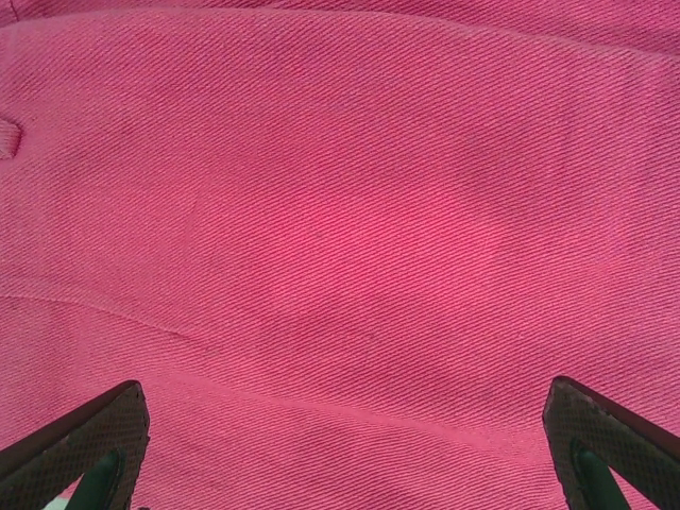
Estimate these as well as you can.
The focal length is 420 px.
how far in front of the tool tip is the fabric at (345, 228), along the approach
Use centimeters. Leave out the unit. 7.1
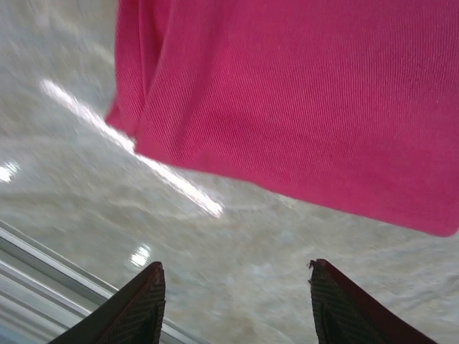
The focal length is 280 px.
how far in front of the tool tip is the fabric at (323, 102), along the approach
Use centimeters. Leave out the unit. 10.1
